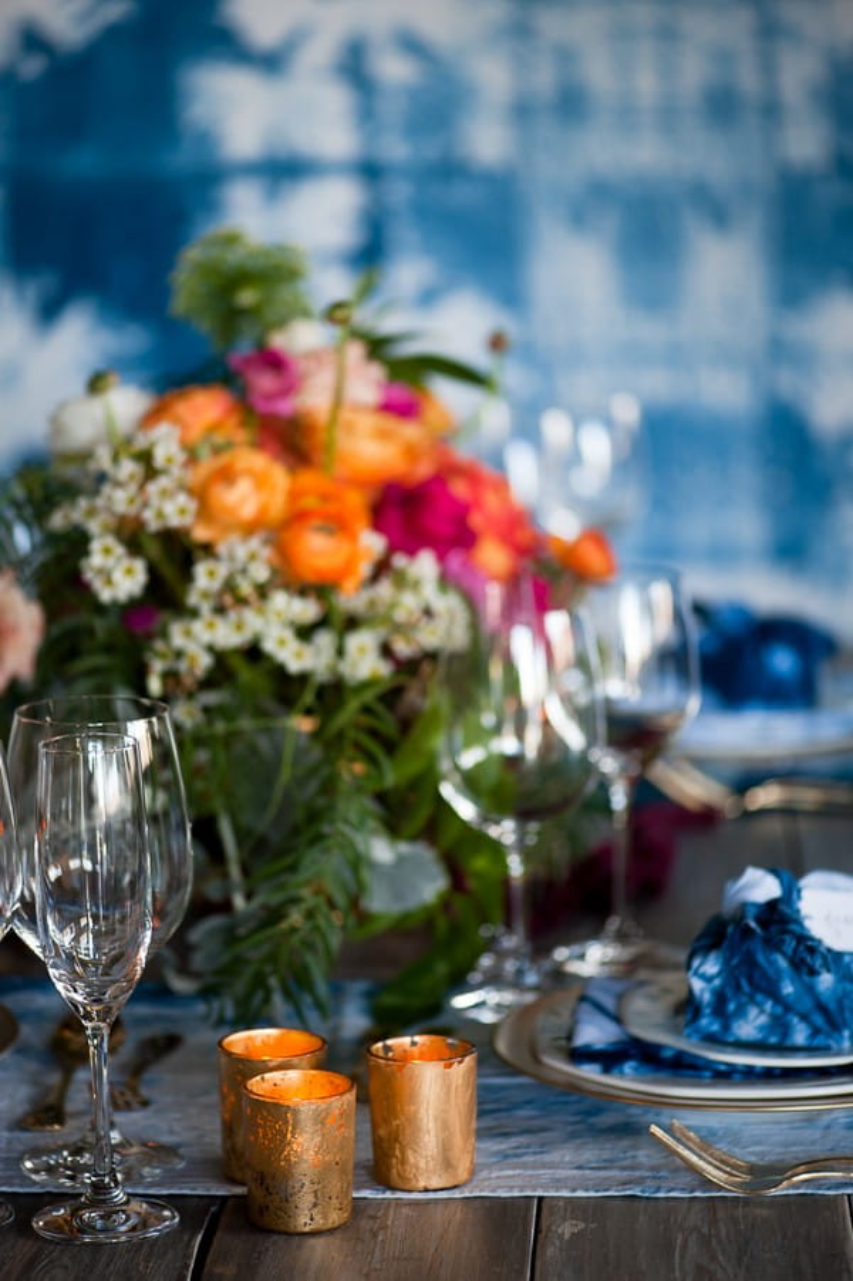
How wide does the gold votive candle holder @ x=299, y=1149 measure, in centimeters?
4.9cm
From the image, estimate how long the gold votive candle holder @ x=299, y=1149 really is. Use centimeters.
7.0cm
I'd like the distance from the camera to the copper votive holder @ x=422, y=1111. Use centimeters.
120.9cm
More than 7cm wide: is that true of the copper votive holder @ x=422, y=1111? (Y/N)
N
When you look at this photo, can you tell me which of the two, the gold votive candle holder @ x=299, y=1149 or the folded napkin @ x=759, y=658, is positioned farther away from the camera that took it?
the folded napkin
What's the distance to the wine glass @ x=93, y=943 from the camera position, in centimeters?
117.5cm
